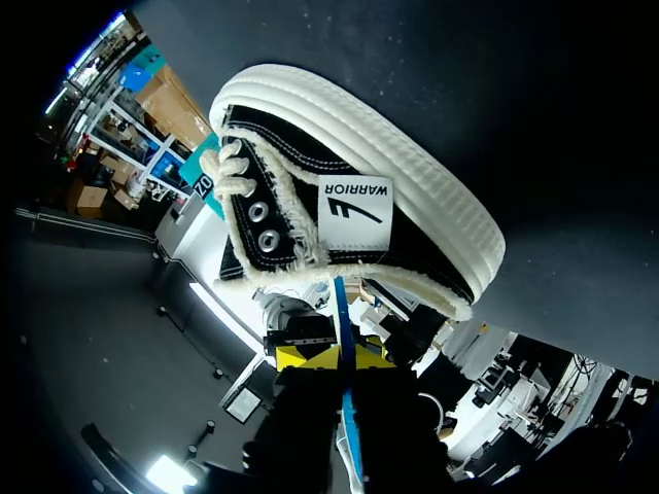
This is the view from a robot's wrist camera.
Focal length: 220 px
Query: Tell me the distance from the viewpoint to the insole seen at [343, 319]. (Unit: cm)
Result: Its depth is about 10.0 cm.
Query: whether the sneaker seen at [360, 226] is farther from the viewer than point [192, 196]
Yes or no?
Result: no
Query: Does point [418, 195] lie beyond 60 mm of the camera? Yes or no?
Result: yes
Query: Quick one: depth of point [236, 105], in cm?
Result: 10.1 cm from the camera.
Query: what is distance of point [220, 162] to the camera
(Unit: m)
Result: The camera is 0.119 m from point [220, 162].
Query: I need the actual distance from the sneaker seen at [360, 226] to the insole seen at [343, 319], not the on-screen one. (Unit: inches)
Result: Approximately 1.7 in.
